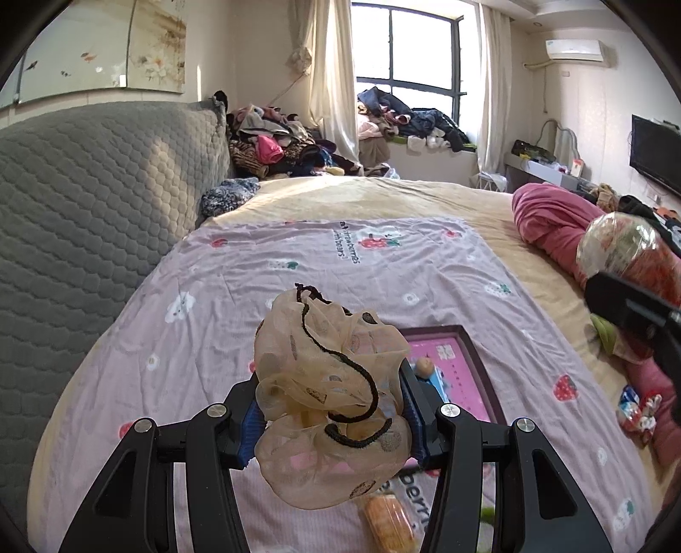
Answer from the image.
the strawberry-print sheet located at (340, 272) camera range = 601 mm
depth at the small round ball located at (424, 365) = 371 mm
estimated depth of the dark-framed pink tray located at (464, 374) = 379 mm
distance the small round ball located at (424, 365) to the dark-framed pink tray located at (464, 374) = 80 mm
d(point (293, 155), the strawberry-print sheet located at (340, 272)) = 1344 mm
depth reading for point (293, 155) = 1580 mm
